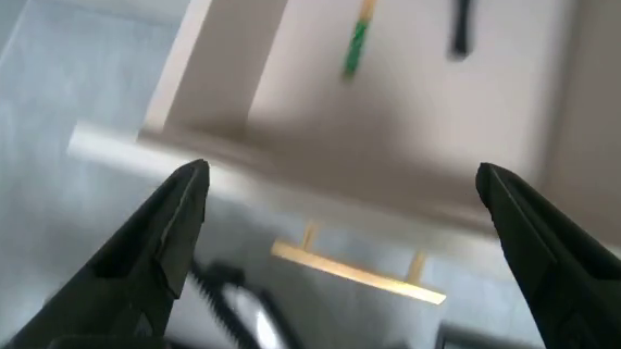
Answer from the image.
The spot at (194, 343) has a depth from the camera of 57 centimetres.
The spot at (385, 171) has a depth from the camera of 38 centimetres.
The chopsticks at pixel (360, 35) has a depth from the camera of 42 centimetres.
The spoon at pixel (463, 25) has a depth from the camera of 41 centimetres.
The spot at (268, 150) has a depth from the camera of 40 centimetres.
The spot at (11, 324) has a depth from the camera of 86 centimetres.
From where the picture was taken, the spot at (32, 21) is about 100 centimetres away.
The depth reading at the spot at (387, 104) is 40 centimetres.
